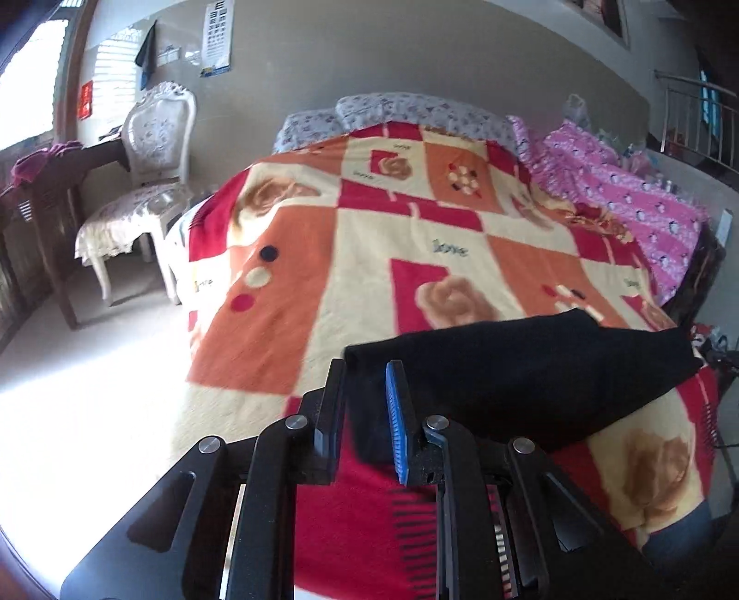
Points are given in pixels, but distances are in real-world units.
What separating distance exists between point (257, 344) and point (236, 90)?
1.512 m

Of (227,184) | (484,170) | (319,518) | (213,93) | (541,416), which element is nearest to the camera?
(319,518)

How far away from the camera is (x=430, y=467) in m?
0.067

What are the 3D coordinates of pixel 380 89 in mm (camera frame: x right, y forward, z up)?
(74, 1133, 1064)

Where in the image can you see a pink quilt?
(623, 194)

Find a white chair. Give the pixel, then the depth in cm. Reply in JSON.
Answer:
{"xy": [153, 153], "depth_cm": 98.8}

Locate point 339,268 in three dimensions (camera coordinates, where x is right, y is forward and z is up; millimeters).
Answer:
(-35, 373, 45)

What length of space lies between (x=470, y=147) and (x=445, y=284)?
812 millimetres

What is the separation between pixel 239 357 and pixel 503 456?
8.91 inches

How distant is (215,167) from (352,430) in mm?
1597

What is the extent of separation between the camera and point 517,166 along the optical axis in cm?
93.7

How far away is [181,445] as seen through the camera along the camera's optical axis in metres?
0.157

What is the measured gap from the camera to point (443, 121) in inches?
37.69

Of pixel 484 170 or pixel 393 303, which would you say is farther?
pixel 484 170

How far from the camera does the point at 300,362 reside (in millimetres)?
240

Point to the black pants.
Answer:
[530, 369]

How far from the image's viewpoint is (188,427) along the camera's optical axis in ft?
0.555

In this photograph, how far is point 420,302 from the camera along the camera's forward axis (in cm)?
33.1

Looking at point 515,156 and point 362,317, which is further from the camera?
point 515,156

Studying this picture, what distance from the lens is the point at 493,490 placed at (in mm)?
61
